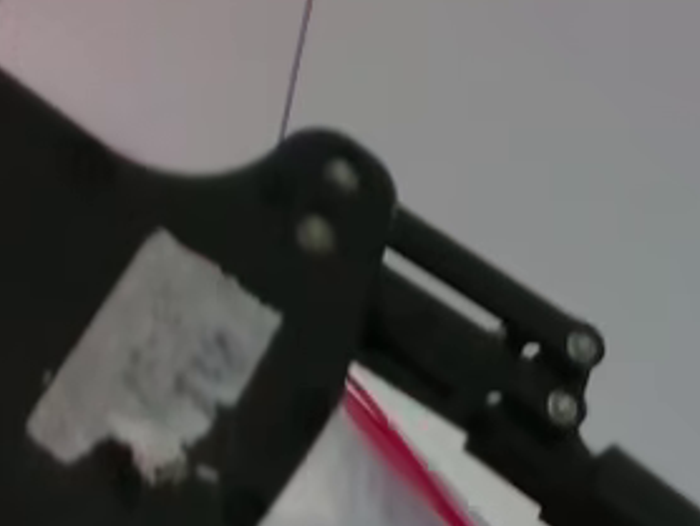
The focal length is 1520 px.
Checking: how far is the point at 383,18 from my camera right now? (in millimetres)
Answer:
564 millimetres
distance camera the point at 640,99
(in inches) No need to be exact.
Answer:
19 inches
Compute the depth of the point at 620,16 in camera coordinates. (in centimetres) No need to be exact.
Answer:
49 centimetres
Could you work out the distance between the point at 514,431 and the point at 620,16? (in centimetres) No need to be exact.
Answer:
30 centimetres
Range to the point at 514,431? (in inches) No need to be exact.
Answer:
9 inches
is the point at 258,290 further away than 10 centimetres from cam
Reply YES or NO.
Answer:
YES
